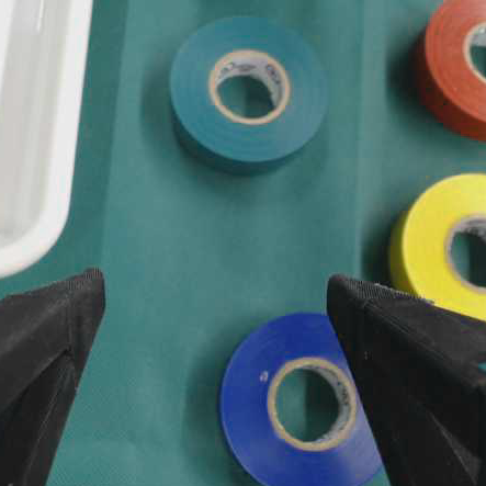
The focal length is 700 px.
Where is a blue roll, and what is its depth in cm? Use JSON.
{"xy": [238, 46], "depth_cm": 32.0}
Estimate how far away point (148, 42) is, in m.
0.334
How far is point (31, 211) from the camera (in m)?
0.281
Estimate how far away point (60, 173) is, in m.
0.269
